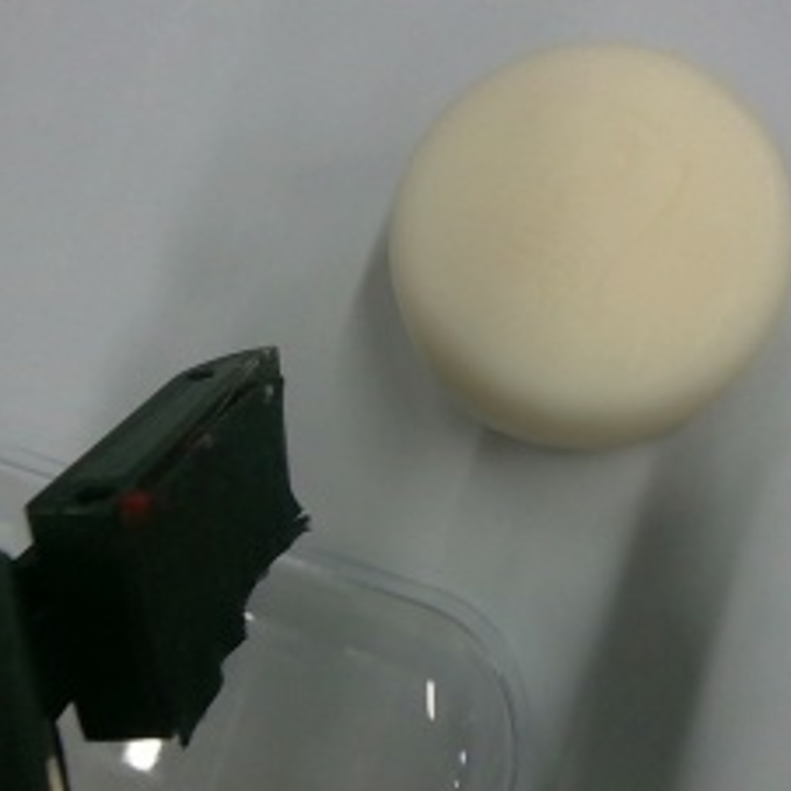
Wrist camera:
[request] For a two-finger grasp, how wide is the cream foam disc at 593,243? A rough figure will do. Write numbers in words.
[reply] Sixty-three millimetres
